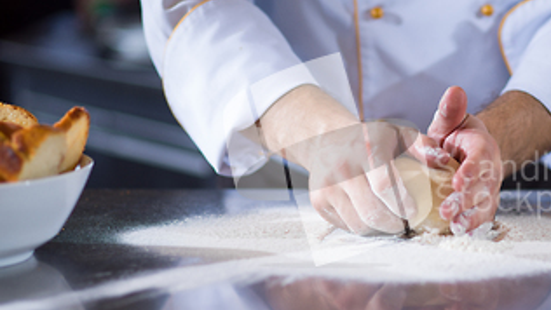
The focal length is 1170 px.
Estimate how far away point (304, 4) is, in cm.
128.4
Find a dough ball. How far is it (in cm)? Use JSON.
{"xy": [428, 192], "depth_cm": 94.9}
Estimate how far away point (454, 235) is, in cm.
94.7
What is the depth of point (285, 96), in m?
1.07
